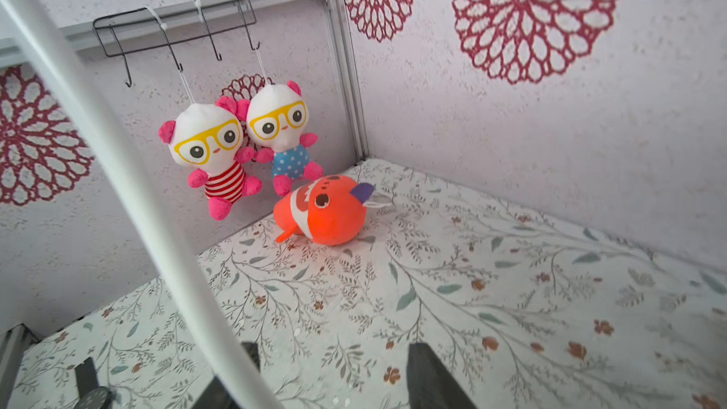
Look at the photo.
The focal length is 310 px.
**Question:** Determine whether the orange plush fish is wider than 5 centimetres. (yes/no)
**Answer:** Yes.

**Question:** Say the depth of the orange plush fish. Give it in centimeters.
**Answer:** 44.6 centimetres.

